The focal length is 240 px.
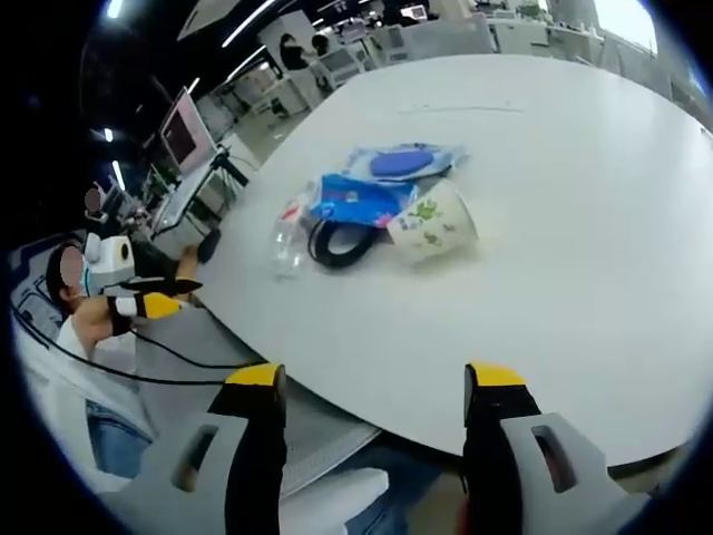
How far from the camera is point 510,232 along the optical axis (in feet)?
0.77

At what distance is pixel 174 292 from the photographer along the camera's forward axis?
0.27 metres

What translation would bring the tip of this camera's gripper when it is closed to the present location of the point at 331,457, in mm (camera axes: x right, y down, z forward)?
(-44, 114, 19)

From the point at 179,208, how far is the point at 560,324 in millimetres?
744

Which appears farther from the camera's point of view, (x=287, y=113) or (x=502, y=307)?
(x=287, y=113)

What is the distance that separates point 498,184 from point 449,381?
0.832ft

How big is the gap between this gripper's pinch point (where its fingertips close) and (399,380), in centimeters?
10.3

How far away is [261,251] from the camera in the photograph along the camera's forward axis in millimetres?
411

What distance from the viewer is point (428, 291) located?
0.24 m

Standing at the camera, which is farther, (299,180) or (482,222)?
(299,180)

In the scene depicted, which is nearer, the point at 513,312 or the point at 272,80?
the point at 513,312

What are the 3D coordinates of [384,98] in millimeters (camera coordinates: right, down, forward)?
(45, -483, 582)

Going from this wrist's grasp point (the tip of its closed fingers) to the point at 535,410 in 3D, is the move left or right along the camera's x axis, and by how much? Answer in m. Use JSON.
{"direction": "right", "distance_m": 0.045}

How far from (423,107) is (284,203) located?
392 mm

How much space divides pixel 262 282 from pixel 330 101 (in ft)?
2.60

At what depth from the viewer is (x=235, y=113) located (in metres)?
3.79

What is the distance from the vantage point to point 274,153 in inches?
27.08

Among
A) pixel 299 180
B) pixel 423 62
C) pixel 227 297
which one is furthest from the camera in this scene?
pixel 423 62

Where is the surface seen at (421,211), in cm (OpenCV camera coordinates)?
(5.1, -4.9, 22.6)

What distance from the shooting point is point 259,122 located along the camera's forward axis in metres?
3.99

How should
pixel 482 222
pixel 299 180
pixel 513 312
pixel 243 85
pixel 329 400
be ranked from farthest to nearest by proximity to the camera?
1. pixel 243 85
2. pixel 299 180
3. pixel 482 222
4. pixel 329 400
5. pixel 513 312

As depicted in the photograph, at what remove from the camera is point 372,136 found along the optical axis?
1.528 ft

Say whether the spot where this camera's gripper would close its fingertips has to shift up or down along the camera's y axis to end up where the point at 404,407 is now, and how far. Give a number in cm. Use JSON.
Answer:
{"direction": "down", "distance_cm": 8.4}

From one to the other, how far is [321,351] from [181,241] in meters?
1.77

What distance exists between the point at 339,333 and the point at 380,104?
0.62 m

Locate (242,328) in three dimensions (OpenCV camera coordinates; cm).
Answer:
(-20.7, 11.0, 33.1)

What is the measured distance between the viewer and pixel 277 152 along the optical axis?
2.227 ft
